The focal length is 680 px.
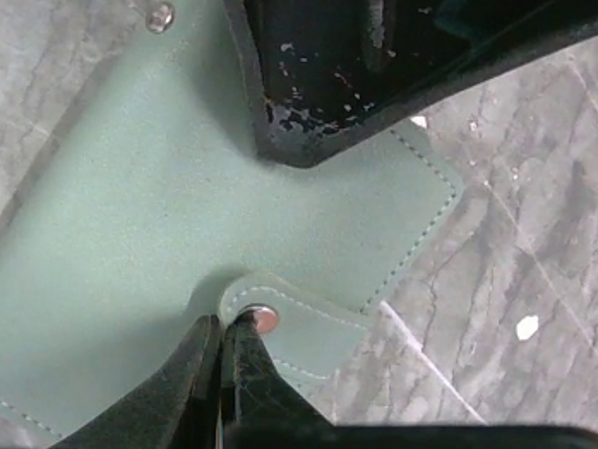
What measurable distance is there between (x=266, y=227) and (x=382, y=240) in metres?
0.029

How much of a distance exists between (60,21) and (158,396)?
0.087m

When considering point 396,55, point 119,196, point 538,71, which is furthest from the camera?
point 538,71

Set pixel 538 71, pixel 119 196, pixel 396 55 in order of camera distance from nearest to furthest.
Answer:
pixel 396 55 < pixel 119 196 < pixel 538 71

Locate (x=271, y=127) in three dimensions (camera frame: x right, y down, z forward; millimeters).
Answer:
(-5, -18, 130)

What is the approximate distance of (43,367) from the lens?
147 millimetres

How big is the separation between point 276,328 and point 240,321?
10mm

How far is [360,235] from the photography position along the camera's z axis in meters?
0.162

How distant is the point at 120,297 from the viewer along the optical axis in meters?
0.148

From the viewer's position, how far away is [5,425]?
0.158m

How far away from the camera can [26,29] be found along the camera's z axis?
5.54 inches

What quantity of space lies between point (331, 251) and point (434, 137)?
4.0 centimetres

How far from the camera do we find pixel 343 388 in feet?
0.594

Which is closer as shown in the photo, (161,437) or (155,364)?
(161,437)

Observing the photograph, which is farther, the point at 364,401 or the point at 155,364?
the point at 364,401

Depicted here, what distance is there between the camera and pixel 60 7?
142 millimetres

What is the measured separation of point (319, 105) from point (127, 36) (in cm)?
5.2

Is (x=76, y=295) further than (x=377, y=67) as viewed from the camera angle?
Yes

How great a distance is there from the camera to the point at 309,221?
0.157 meters

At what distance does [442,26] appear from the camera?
0.331 feet

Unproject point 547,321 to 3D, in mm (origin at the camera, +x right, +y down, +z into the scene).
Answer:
(70, 28, 194)

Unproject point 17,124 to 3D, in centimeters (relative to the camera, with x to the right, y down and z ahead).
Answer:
(-6.2, -2.2, 14.4)
